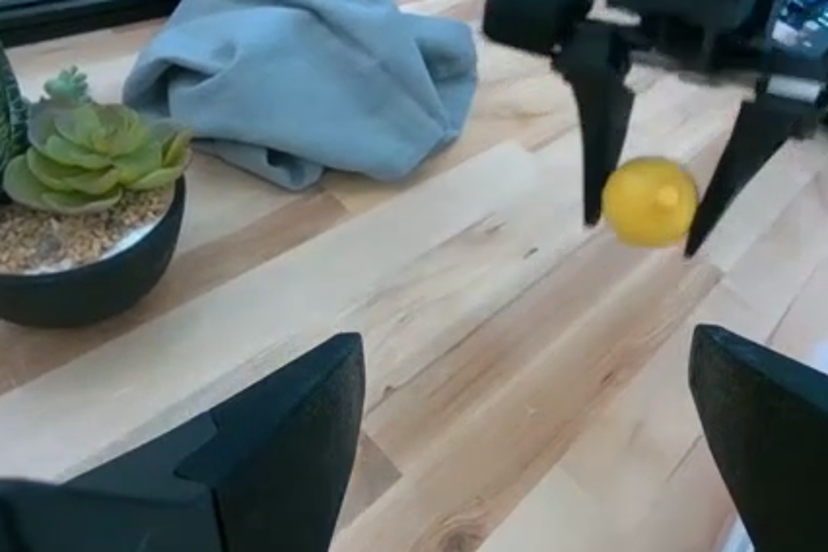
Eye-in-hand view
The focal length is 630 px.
Would nudging the camera rightward bring the potted plant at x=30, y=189 closer to the middle of the view? -> no
To make the yellow lemon's bounding box enclose the potted plant as well, do you extend it on the left or right side? -> left
